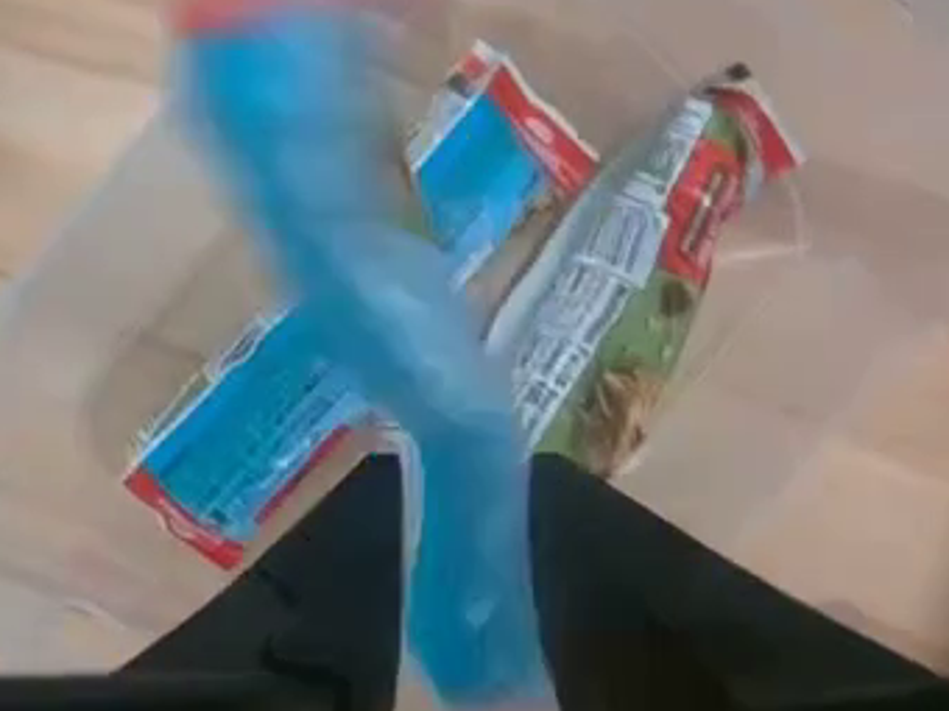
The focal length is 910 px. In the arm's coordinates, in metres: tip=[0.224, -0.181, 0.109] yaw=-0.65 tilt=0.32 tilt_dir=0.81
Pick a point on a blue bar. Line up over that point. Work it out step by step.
Blue bar: at (353, 285)
Where the gripper would land: (404, 390)
Error right in the picture ~ -0.013 m
Error up in the picture ~ 0.025 m
Picture right, in the arm's axes = (cos(yaw), sin(yaw)) = (cos(-0.65), sin(-0.65)) = (0.796, -0.605)
Picture up, in the arm's axes = (-sin(yaw), cos(yaw)) = (0.605, 0.796)
Move = error right * picture right + error up * picture up = -0.013 * (0.796, -0.605) + 0.025 * (0.605, 0.796) = (0.005, 0.028) m
Target = tip + move = (0.224, -0.181) + (0.005, 0.028) = (0.229, -0.153) m
Length of the move = sqrt(0.005**2 + 0.028**2) = 0.028 m
Lined up already (within 0.02 m)? 0.028 >= 0.02, so no
